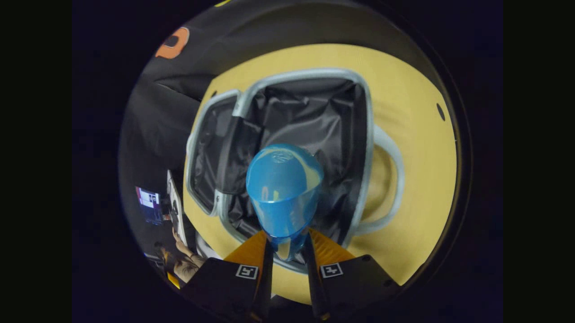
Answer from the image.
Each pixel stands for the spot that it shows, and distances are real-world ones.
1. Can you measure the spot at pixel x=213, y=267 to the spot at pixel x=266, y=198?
6.1 cm
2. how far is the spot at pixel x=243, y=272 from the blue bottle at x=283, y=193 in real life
5.7 cm
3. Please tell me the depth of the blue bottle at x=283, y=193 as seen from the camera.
6.1 cm
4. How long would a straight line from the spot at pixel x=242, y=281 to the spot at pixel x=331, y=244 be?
7.4 cm
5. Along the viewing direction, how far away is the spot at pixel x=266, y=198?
6.2 cm
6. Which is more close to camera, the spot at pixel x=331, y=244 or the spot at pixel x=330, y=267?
the spot at pixel x=330, y=267
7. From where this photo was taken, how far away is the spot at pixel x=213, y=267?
6.2 cm
